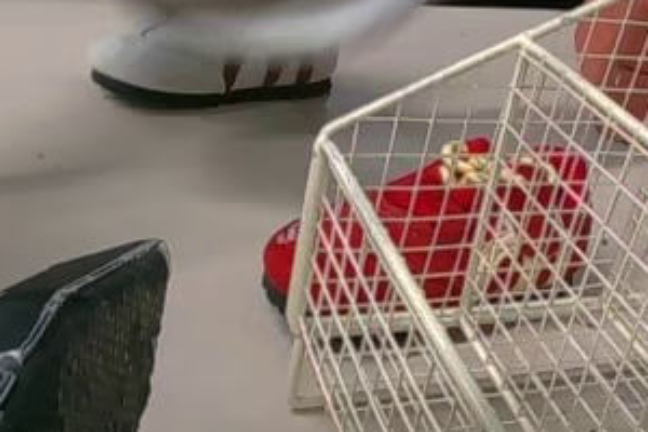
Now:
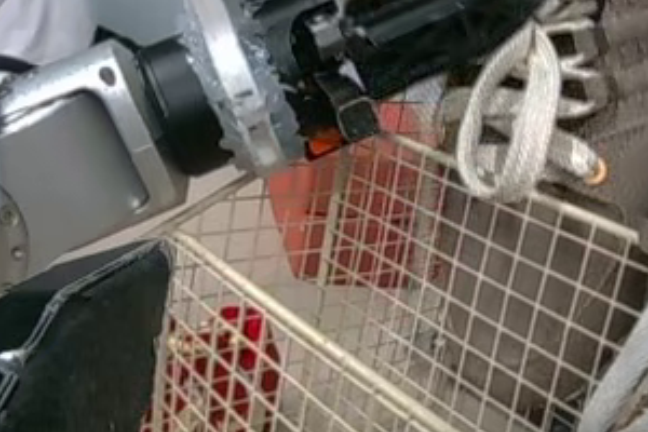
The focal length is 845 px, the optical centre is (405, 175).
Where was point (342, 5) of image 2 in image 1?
moved
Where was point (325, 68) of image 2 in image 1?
moved
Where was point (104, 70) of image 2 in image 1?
moved
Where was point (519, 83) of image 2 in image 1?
moved
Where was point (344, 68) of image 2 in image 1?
moved
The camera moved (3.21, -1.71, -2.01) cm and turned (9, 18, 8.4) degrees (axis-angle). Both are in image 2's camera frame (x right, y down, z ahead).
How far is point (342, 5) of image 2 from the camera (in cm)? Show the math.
Match in image 1: it moved, so can't triangulate
Depth ≈ 24.9 cm
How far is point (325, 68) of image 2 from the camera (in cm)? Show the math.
Match in image 1: it moved, so can't triangulate
Depth ≈ 24.2 cm
